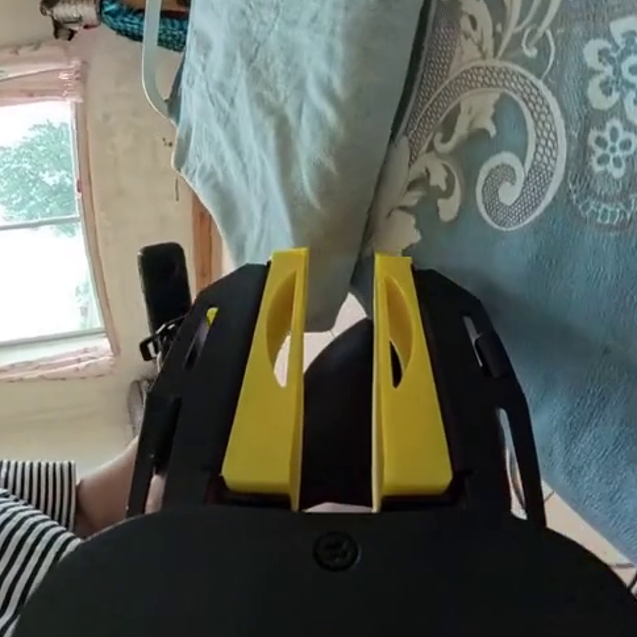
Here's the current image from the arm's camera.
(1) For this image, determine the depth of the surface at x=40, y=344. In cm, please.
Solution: ~332.7 cm.
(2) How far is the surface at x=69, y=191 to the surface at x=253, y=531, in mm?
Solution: ~3632 mm.
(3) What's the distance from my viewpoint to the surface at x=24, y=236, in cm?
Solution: ~272.8 cm.
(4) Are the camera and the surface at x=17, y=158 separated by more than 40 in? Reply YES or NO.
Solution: YES.
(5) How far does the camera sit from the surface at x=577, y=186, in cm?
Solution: ~8.0 cm.
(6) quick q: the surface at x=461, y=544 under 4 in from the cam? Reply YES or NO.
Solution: YES.
